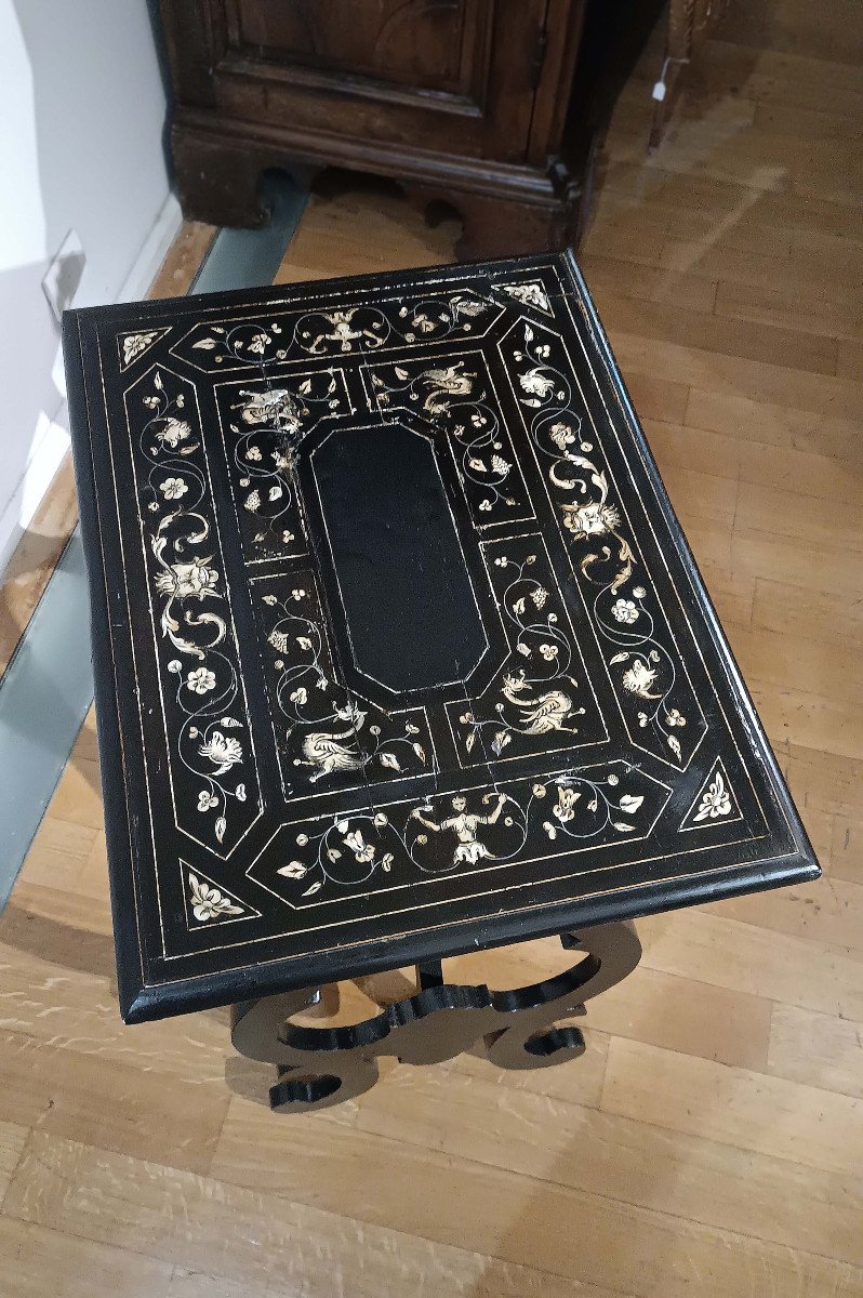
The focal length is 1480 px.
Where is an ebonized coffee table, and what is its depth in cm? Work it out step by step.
Pixel: (395, 663)
Opposite edges: (297, 287), (505, 1065)
Size in pixels = √((505 - 297)² + (1065 - 287)²) = 805 px
Real size ≈ 70.1 cm
Depth = focal length · real size / size in pixels = 1480 · 70.1 / 805 = 128.9 cm
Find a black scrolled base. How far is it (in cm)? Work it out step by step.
Pixel: (434, 1024)
Opposite edges: (239, 1051), (636, 962)
Size in pixels = √((636 - 239)² + (1051 - 962)²) = 407 px
Real size ≈ 37.4 cm
Depth = focal length · real size / size in pixels = 1480 · 37.4 / 407 = 136.0 cm
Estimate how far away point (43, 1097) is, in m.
1.47
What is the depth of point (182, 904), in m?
1.15
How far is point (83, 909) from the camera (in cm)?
157.0
